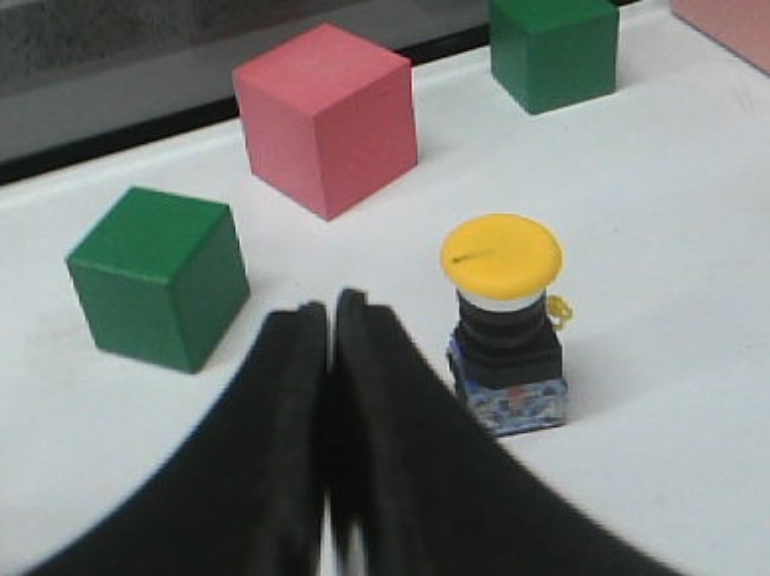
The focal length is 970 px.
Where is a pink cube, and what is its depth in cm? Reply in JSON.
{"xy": [323, 99], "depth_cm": 42.5}
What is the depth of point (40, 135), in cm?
50.7
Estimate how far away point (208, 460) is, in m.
0.082
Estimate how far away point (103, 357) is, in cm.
39.6
